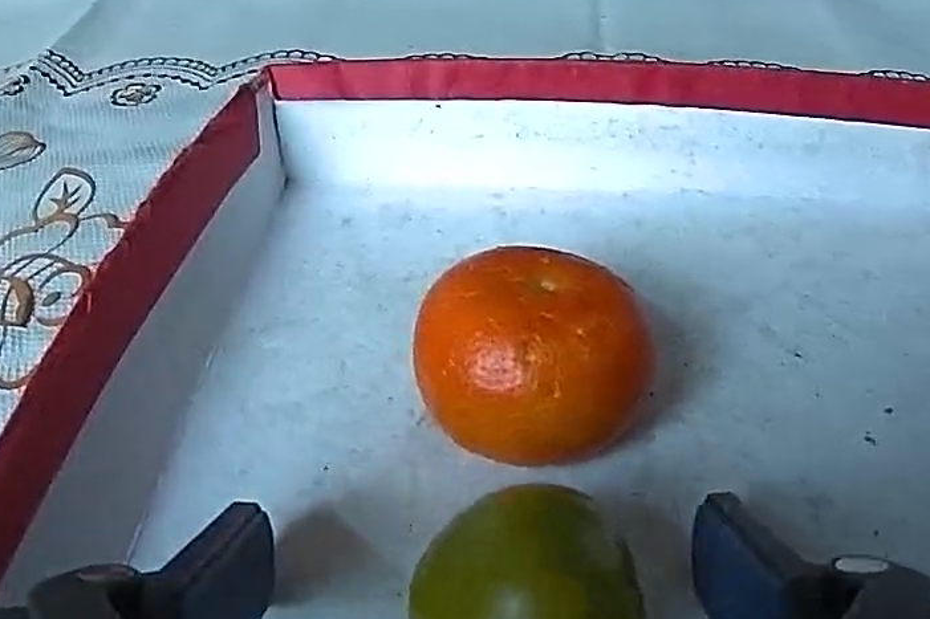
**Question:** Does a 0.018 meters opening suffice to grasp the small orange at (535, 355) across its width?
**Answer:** no

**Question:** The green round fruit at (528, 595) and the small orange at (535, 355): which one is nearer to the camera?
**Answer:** Checking the green round fruit at (528, 595) against the small orange at (535, 355), the one with less depth is the green round fruit.

